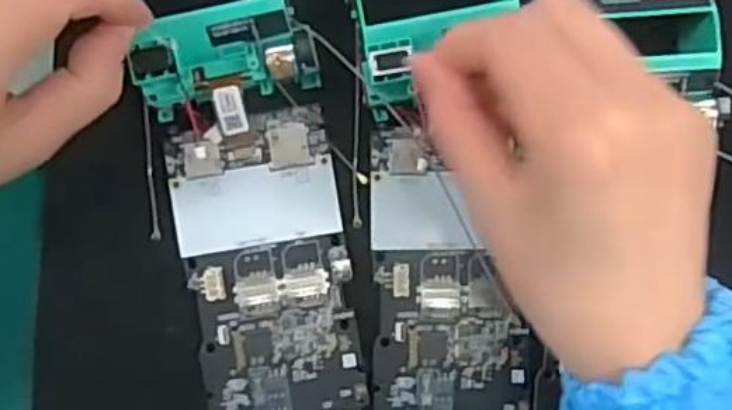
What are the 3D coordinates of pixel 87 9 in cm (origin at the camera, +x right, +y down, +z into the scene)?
(-8.4, -5.9, 24.2)

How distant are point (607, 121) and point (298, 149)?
0.503ft

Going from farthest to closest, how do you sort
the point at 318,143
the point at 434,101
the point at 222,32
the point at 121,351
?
the point at 121,351 > the point at 318,143 > the point at 222,32 > the point at 434,101

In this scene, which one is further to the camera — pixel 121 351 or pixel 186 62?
pixel 121 351

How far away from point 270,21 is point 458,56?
90 mm

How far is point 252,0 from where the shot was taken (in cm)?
29.7

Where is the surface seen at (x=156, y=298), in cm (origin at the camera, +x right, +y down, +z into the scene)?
(-10.0, 4.5, 38.4)

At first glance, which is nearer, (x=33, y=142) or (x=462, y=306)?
(x=33, y=142)

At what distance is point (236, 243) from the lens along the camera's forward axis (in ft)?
1.086

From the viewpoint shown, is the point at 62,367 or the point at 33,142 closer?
the point at 33,142

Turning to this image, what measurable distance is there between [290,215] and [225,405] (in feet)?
0.271

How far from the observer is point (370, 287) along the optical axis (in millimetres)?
332

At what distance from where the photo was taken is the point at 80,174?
13.63 inches

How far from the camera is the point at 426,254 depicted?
333 millimetres

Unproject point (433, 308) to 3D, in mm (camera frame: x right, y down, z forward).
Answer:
(28, 43, 331)

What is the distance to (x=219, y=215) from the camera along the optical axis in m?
0.332

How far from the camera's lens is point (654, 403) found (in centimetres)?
22.6

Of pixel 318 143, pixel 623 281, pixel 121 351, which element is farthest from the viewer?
pixel 121 351

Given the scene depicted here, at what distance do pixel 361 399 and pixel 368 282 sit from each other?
4.9cm

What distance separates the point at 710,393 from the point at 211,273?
193mm

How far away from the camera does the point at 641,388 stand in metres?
0.229

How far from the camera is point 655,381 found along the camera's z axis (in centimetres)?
22.8

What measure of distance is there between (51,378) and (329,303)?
123 millimetres
